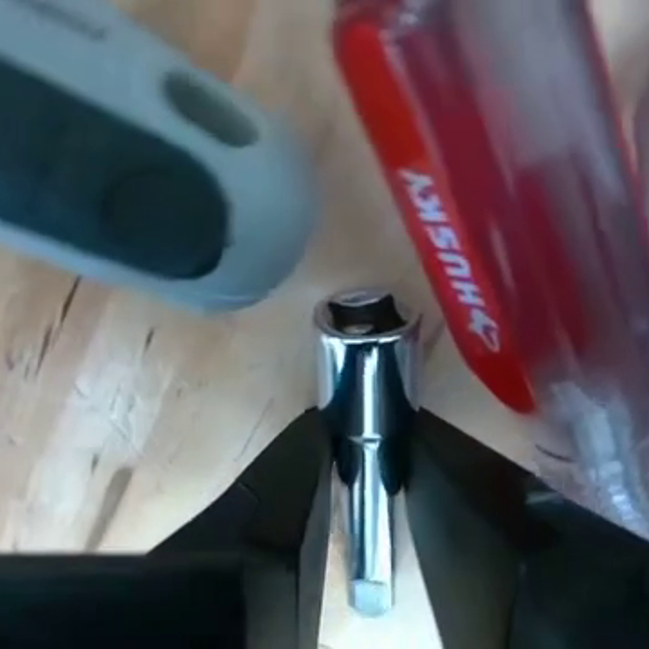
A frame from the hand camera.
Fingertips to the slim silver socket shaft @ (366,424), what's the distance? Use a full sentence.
Distance from the claw tips to the slim silver socket shaft @ (366,424) is estimated at 0.016 meters.
